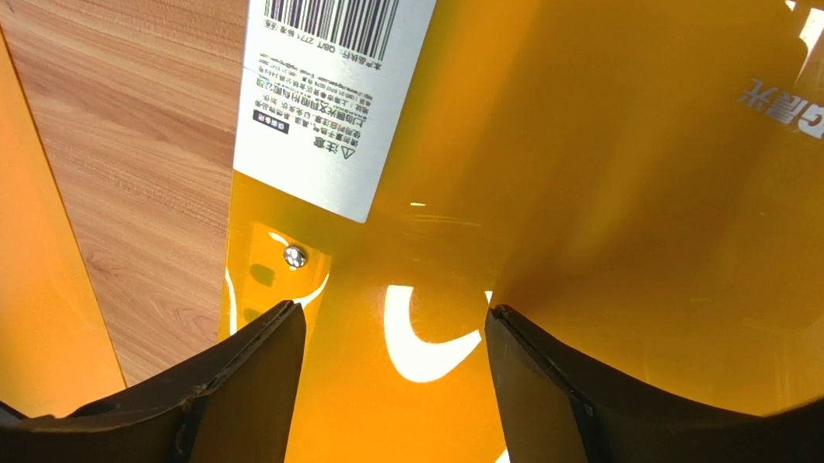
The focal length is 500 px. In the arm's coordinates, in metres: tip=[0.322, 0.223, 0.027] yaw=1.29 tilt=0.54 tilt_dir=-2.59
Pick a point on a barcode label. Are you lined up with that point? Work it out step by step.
Barcode label: at (335, 5)
Going straight down, the gripper lands at: (406, 293)
Error right in the image ~ -0.009 m
Error up in the image ~ 0.082 m
Image right, in the arm's axes = (cos(yaw), sin(yaw)) = (cos(1.29), sin(1.29)) = (0.277, 0.961)
Image up, in the arm's axes = (-sin(yaw), cos(yaw)) = (-0.961, 0.277)
Move = error right * image right + error up * image up = -0.009 * (0.277, 0.961) + 0.082 * (-0.961, 0.277) = (-0.081, 0.014) m
Goal = tip + move = (0.322, 0.223) + (-0.081, 0.014) = (0.241, 0.237) m
Length of the move = sqrt((-0.081)**2 + 0.014**2) = 0.082 m
Lined up (within 0.02 m)? 0.082 >= 0.02, so no
